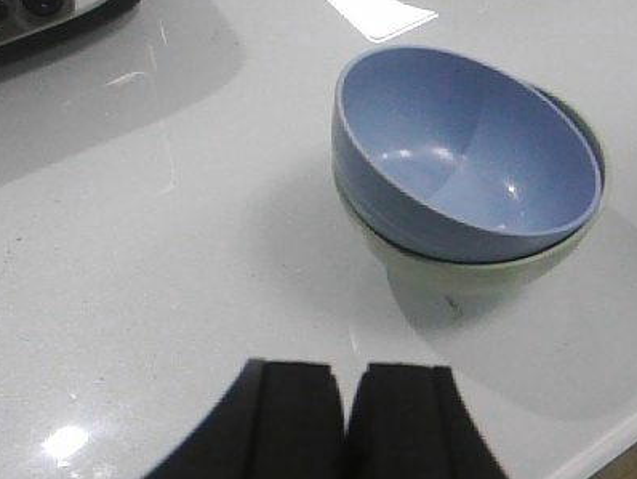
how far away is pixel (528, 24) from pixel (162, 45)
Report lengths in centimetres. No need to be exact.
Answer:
around 25 centimeters
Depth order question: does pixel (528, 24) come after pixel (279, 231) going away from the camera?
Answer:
yes
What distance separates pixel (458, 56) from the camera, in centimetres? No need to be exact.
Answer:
around 41 centimeters
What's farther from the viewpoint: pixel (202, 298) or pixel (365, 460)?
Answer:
pixel (202, 298)
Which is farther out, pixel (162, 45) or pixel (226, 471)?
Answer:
pixel (162, 45)
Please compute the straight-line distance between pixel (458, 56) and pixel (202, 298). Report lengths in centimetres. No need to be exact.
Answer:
around 19 centimeters
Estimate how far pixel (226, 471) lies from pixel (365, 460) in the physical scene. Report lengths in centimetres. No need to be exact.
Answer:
around 2 centimeters
